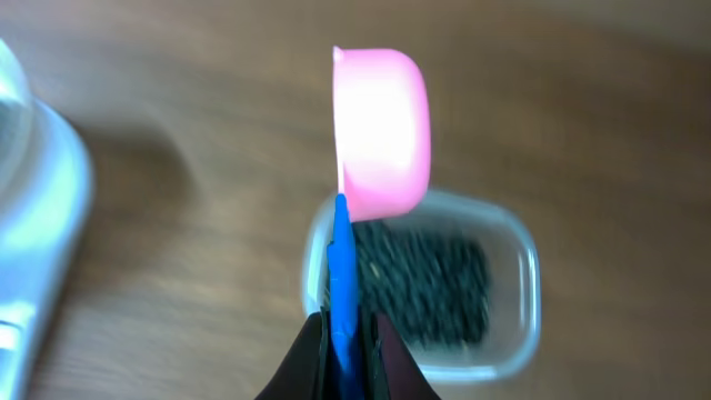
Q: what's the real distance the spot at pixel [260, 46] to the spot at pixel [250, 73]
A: 3.2cm
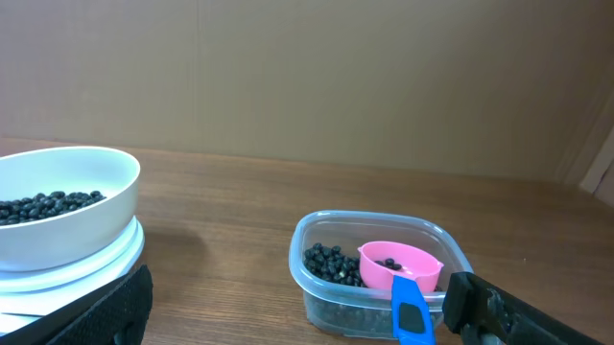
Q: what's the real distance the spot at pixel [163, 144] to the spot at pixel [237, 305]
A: 44.1cm
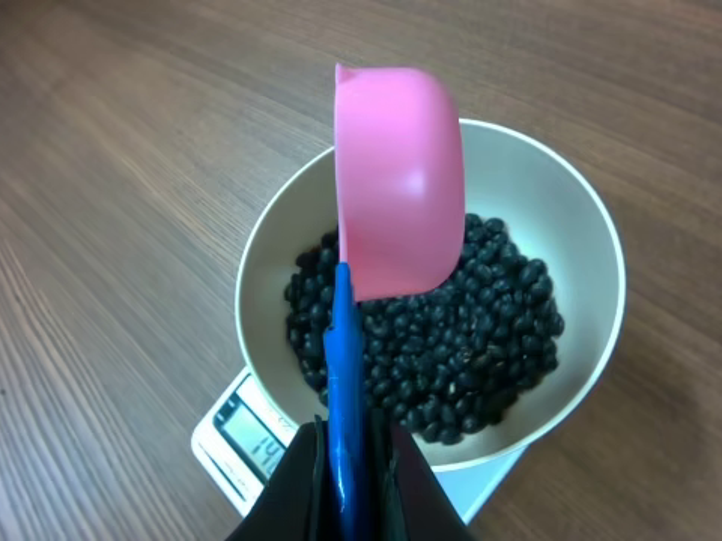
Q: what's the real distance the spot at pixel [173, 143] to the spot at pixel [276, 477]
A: 42.7cm
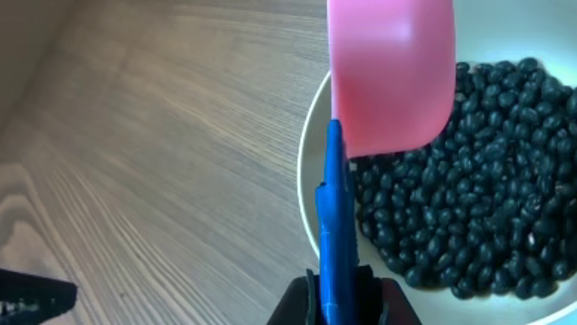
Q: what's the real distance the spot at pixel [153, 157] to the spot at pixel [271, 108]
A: 16.1cm
